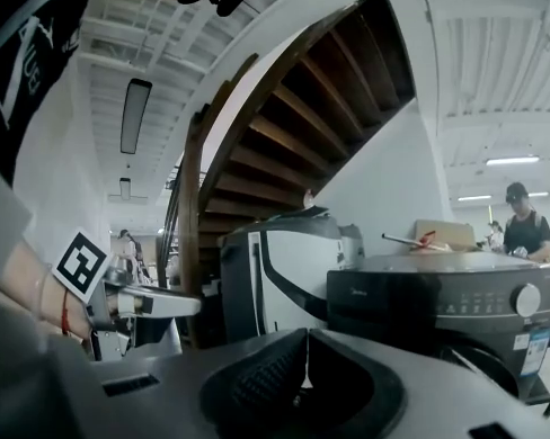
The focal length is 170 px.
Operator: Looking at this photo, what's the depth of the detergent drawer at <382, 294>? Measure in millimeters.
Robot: 315 millimeters.
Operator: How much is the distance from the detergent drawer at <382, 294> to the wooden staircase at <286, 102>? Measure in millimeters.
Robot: 1330 millimeters.
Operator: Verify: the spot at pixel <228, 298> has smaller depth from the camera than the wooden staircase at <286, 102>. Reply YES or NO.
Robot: YES.
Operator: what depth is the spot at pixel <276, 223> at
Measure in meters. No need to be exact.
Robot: 0.81 meters.
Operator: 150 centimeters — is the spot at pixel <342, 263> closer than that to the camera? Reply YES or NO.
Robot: YES.
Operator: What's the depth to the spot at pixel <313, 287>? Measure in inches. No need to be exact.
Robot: 26 inches.
